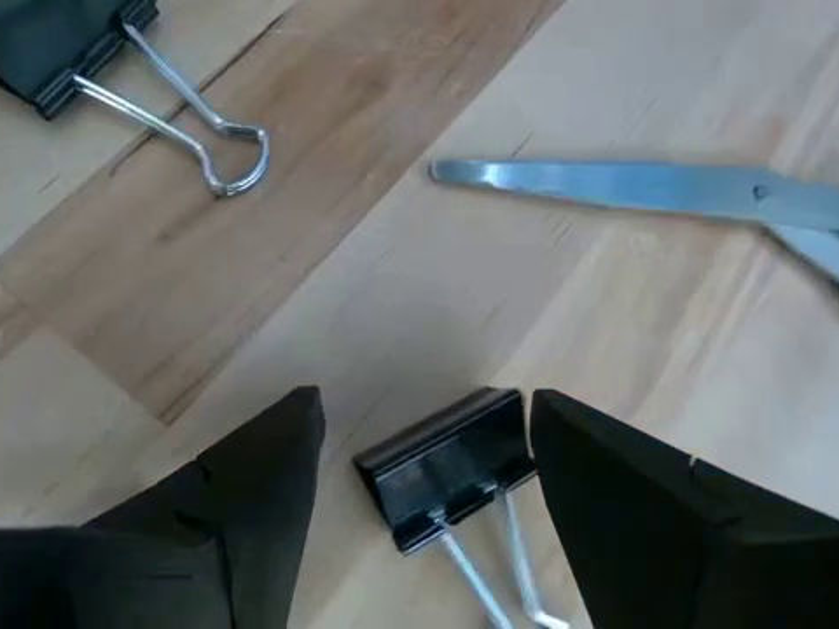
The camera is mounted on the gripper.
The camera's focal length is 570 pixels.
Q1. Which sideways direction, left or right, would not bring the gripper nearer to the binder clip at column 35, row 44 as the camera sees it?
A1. Right

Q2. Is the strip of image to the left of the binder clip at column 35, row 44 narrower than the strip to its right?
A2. Yes

